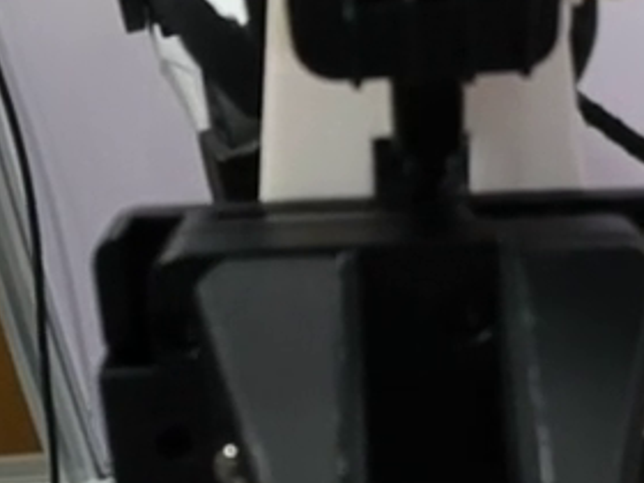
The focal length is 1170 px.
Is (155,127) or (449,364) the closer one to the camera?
(449,364)

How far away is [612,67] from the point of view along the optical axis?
0.686m

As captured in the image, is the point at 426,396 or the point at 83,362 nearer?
the point at 426,396

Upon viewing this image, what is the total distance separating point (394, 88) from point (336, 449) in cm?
5.4

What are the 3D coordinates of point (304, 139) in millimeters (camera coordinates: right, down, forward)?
(-3, -16, 180)

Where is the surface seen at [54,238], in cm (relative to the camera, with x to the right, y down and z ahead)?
(-18.2, -0.2, 79.3)

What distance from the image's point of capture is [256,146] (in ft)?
0.969

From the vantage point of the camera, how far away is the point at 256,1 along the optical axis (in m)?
0.235

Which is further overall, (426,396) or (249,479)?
(426,396)

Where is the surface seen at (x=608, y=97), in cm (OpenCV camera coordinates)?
(17.3, -8.7, 69.3)

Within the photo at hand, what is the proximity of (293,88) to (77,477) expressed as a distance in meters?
0.705

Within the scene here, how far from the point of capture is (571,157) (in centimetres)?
17.9

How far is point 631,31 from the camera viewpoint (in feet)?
2.216

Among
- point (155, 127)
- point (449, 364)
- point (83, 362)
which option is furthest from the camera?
point (83, 362)

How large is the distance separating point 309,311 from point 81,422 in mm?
716

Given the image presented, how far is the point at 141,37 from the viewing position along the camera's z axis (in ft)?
2.381

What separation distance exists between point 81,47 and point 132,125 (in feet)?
0.194

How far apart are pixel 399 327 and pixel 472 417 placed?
0.018m

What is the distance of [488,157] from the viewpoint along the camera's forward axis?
0.179m

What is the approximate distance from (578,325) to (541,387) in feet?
0.038

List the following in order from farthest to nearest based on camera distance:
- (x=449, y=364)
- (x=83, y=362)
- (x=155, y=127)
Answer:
(x=83, y=362) → (x=155, y=127) → (x=449, y=364)

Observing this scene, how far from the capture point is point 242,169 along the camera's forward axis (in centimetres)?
29.2

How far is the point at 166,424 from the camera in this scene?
175 mm
